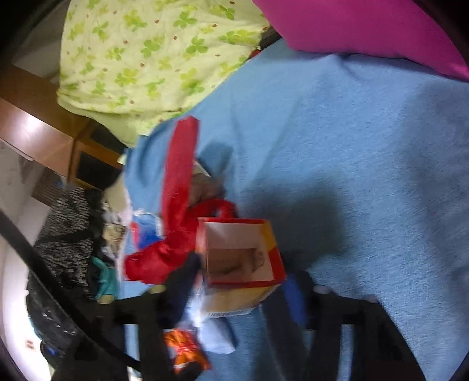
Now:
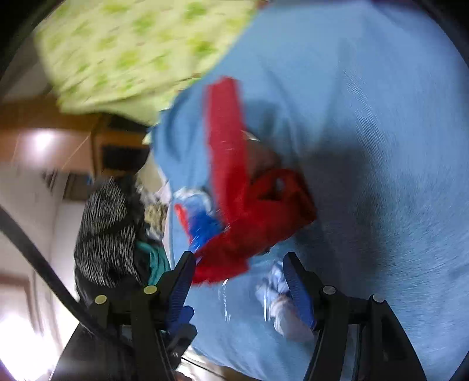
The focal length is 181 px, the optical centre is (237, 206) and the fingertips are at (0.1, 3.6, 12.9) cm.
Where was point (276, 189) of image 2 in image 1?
[214, 216]
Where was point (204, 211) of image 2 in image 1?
[154, 231]
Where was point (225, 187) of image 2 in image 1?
[169, 205]
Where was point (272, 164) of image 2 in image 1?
[215, 195]
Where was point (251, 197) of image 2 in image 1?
[188, 217]
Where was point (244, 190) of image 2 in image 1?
[183, 209]
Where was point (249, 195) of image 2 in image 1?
[187, 215]
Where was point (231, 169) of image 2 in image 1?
[176, 191]
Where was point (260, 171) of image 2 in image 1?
[203, 199]
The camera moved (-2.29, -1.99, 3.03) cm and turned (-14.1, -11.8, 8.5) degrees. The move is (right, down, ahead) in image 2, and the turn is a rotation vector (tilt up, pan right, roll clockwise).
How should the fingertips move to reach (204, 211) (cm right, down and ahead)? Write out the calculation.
Same point in image 1: (154, 231)
Lens distortion: too large to triangulate
Depth by eye ≈ 24.2 cm
Right of the camera = (x - centre x) * depth / focal length = (204 - 237) * 24.2 / 181 = -4.4 cm
Down from the camera = (y - centre y) * depth / focal length = (211 - 206) * 24.2 / 181 = 0.7 cm
From the fingertips = (right, down, depth) - fingertips = (-4.4, 0.7, 24.2) - (0.1, 3.6, 12.9) = (-4.5, -2.9, 11.3) cm
If I closed now, would that point be between the fingertips? no
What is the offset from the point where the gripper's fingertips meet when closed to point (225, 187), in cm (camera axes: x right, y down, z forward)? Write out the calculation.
Same point in image 1: (169, 205)
Lens distortion: too large to triangulate
Depth by eye ≈ 11.8 cm
Right of the camera = (x - centre x) * depth / focal length = (225 - 237) * 11.8 / 181 = -0.8 cm
Down from the camera = (y - centre y) * depth / focal length = (187 - 206) * 11.8 / 181 = -1.2 cm
From the fingertips = (right, down, depth) - fingertips = (-0.8, -1.2, 11.8) - (0.1, 3.6, 12.9) = (-0.9, -4.8, -1.1) cm
If I closed now, would that point be between the fingertips? no
